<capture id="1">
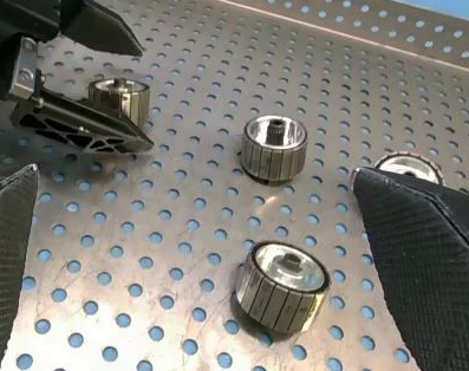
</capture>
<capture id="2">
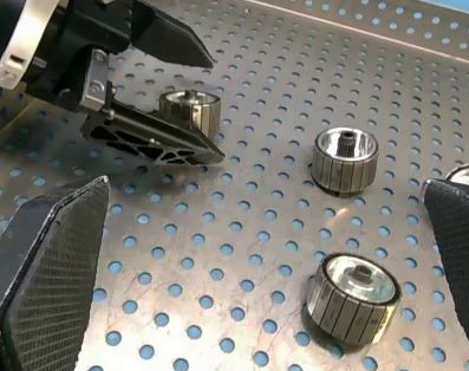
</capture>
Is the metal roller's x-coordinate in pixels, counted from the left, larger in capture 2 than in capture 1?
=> Yes
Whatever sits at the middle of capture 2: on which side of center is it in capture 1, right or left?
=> Left
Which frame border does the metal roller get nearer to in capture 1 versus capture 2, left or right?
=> Left
